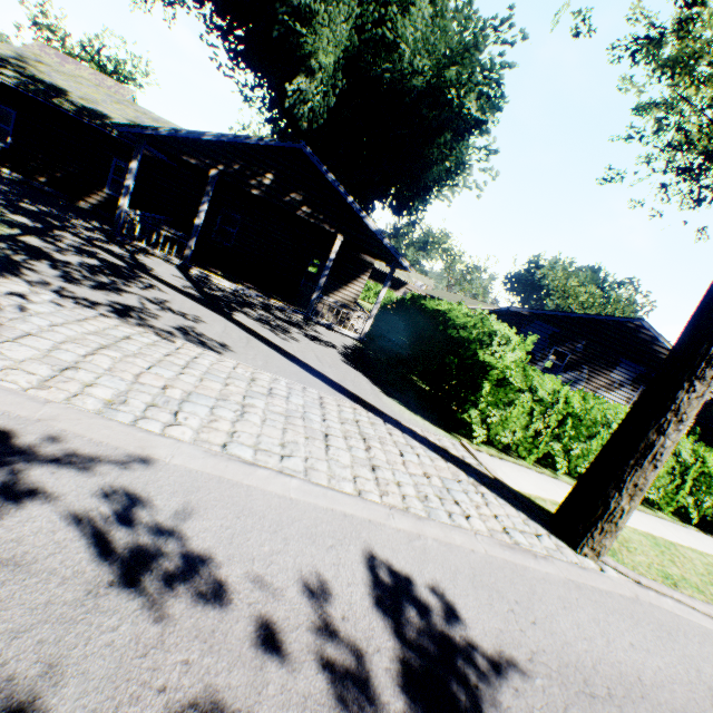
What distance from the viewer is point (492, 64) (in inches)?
675

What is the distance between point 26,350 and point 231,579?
389 centimetres

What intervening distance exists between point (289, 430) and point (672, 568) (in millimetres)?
7606

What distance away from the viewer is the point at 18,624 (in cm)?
201

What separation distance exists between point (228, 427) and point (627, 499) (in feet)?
20.0

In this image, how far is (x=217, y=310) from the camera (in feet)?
33.2

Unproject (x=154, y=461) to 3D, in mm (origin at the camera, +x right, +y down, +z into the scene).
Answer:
(-2049, 1067, 3613)

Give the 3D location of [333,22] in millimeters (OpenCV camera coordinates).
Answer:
(-1108, -16189, 17297)

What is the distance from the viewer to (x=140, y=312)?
738cm

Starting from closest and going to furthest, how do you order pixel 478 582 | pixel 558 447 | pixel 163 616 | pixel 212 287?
pixel 163 616
pixel 478 582
pixel 558 447
pixel 212 287

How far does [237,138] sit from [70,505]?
1280 centimetres

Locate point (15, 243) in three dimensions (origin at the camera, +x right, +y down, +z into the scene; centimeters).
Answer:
(-764, -253, 798)

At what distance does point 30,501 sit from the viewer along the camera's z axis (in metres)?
2.69

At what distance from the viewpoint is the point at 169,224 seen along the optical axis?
689 inches

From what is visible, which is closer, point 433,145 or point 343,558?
point 343,558

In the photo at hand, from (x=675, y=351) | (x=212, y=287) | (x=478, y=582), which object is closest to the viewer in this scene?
(x=478, y=582)

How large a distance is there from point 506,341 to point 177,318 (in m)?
7.98

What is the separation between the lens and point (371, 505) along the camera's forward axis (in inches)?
178

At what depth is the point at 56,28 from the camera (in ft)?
157

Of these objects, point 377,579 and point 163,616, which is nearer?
point 163,616

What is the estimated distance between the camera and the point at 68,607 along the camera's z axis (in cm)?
219

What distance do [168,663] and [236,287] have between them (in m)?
13.1

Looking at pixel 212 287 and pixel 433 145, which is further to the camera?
pixel 433 145
